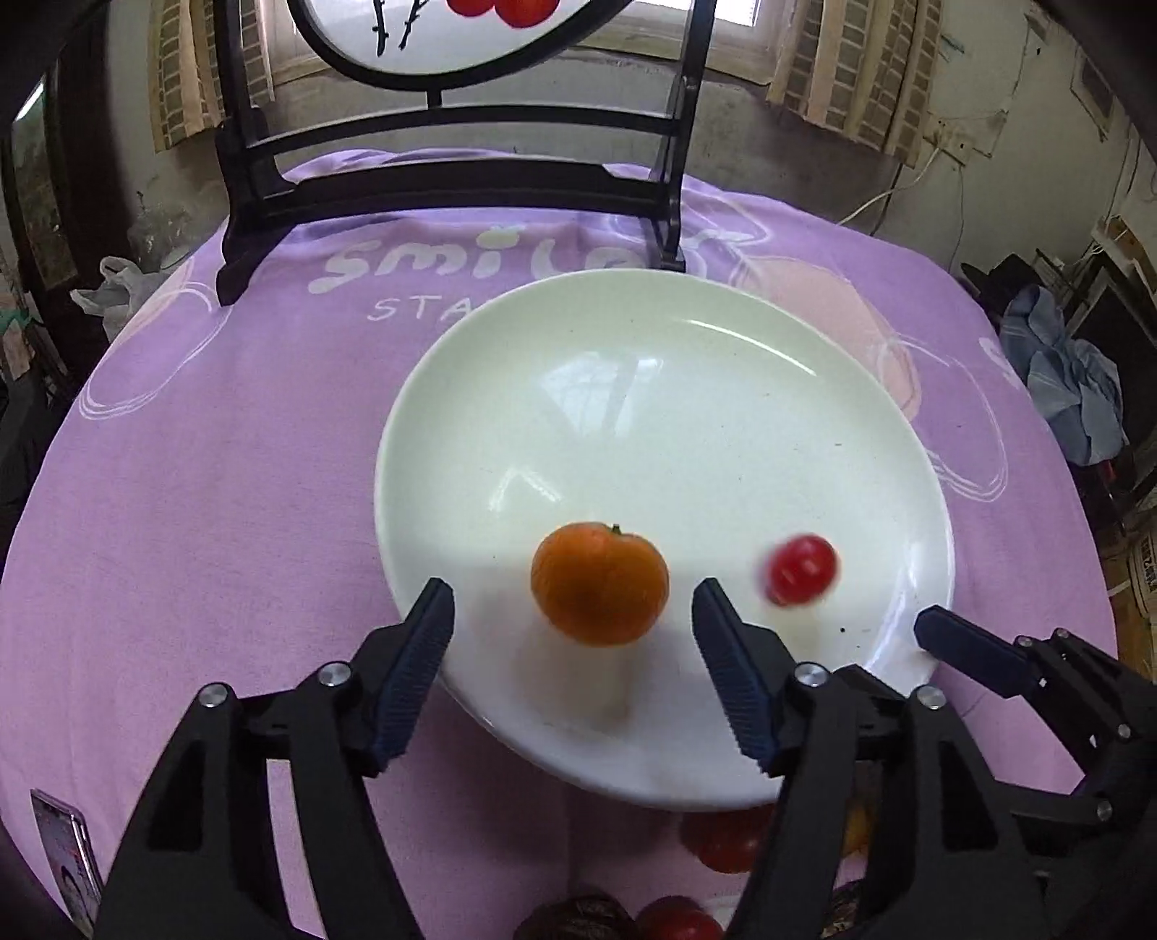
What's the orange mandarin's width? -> 4.4 cm.
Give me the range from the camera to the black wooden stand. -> 27.4 cm.
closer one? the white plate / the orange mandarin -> The orange mandarin.
